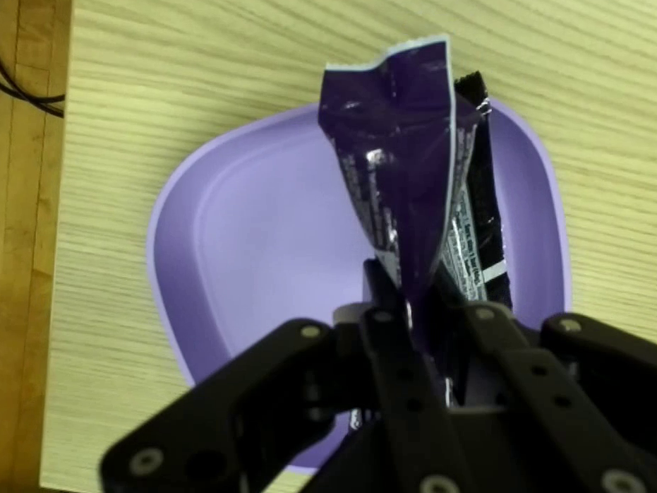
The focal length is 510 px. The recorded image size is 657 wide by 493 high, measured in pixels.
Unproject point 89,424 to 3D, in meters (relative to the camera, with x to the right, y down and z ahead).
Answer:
(-0.134, 0.100, 0.287)

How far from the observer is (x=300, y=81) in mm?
230

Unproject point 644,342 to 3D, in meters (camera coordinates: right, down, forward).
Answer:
(0.069, 0.021, 0.115)

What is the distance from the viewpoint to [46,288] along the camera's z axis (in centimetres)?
104.3

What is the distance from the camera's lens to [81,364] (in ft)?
0.897

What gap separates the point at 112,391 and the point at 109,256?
0.080m

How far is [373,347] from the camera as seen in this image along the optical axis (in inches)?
4.24

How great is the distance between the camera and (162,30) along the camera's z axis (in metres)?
0.219

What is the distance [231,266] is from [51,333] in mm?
103

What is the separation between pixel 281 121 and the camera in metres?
0.204

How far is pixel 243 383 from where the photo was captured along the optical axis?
102mm

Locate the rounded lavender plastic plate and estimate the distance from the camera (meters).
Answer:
(277,229), 0.252 meters

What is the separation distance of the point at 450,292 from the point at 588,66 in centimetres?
15.5

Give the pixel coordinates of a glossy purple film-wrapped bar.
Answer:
[394,153]

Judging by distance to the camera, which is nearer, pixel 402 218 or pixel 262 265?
pixel 402 218

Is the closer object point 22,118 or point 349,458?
point 349,458

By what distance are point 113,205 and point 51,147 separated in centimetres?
82.7

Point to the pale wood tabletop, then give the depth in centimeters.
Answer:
(123, 272), 25.6 centimeters

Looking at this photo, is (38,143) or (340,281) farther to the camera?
(38,143)

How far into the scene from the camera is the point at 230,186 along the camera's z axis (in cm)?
24.2

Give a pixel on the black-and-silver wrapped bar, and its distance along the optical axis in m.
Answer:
(485, 195), 0.218 m
